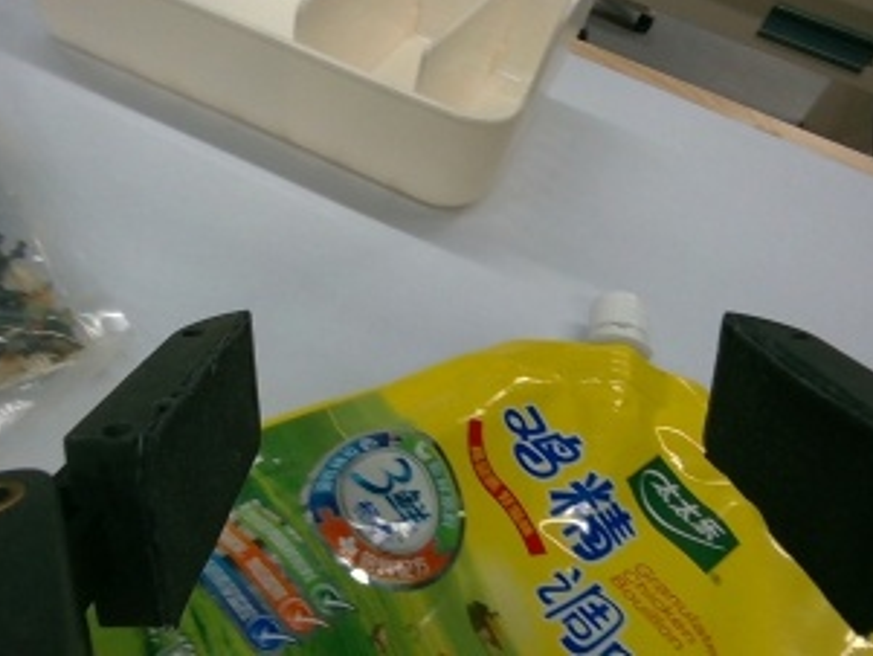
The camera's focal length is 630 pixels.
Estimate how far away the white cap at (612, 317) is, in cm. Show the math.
Actual size ≈ 1.7 cm
Edge pixels: (594, 312), (644, 326)
Size in the image = √((644 - 594)² + (326 - 312)²) = 52 px
Distance from the camera = focal length × actual size / size in the image = 630 × 1.7 / 52 = 20.6 cm
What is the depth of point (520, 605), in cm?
14.8
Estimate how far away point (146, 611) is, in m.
0.067
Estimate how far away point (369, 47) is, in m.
0.292
